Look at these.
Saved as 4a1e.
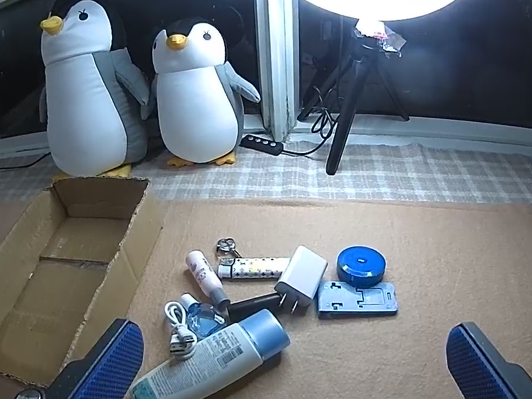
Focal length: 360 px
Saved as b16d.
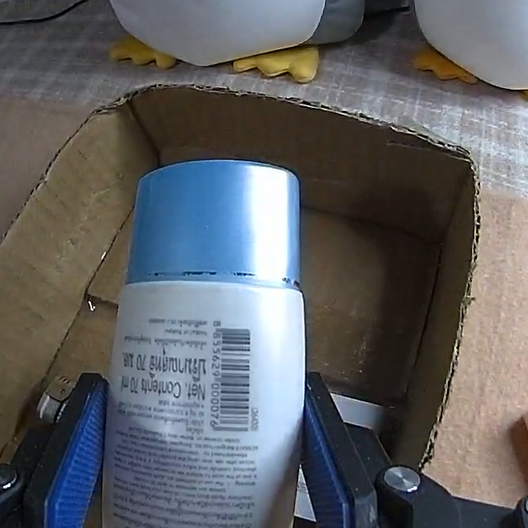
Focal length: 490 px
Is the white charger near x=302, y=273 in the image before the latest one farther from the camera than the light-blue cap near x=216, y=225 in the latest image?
yes

